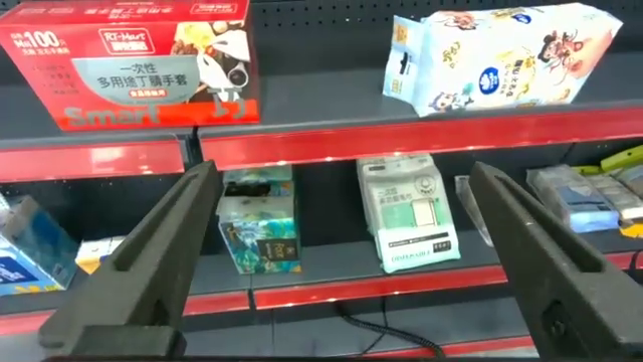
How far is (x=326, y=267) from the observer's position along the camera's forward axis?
2.318 feet

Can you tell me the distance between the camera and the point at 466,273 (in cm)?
70.6

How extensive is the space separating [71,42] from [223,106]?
15.2 centimetres

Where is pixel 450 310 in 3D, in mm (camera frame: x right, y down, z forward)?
(383, 377, 1007)

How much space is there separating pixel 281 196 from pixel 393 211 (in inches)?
10.06

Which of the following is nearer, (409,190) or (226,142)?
(226,142)

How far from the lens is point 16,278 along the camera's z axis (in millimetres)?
613

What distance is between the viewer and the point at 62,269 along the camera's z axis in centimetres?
66.2

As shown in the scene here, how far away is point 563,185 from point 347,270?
0.560 m

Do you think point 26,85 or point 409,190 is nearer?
point 26,85

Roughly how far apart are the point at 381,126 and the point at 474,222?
491 millimetres

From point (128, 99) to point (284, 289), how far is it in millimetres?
453

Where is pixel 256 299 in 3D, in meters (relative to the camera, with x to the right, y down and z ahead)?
(-0.137, 0.230, 0.672)

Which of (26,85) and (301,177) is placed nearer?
(26,85)

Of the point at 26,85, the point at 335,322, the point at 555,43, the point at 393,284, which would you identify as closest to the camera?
the point at 555,43

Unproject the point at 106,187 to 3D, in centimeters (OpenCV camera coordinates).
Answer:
(-52.3, 0.4, 79.0)

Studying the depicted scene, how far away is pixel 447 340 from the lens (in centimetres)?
96.4

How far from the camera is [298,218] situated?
0.725 metres

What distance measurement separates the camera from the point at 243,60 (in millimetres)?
349

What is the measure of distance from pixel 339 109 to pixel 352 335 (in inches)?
29.51

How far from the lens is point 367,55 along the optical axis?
1.743 ft

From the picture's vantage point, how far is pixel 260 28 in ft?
1.922

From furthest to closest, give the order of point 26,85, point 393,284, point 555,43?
point 393,284
point 26,85
point 555,43
